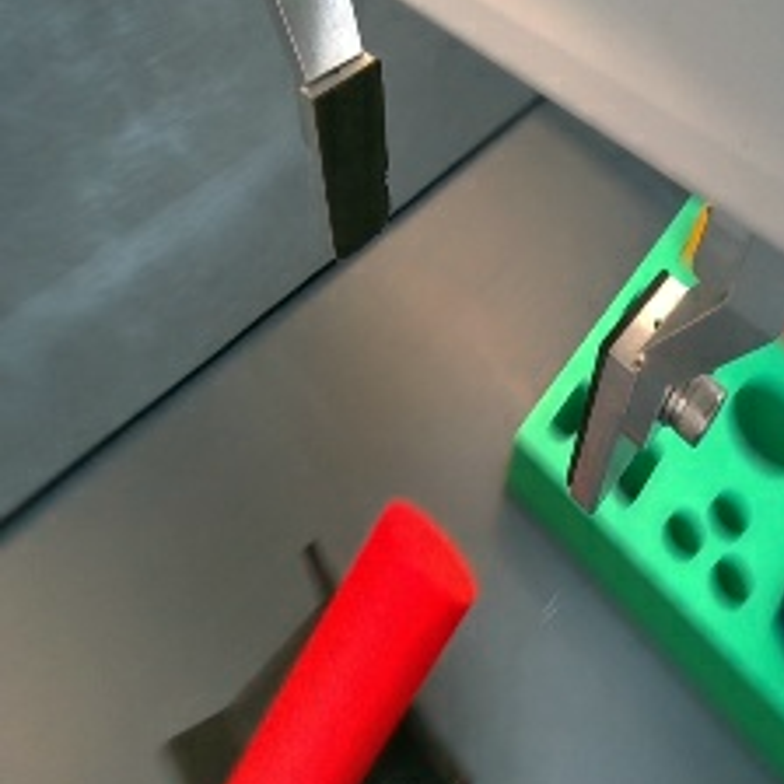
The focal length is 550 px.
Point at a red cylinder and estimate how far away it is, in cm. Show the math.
Position in the image: (407, 589)
Edge pixels: (289, 679), (389, 737)
Size in pixels = sqrt((389 - 289)^2 + (737 - 679)^2) = 116 px
Real size ≈ 4.8 cm
Distance from the camera = focal length * real size / size in pixels = 550 * 4.8 / 116 = 22.8 cm
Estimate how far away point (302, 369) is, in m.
0.409
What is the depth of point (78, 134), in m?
0.352
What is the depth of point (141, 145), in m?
0.369
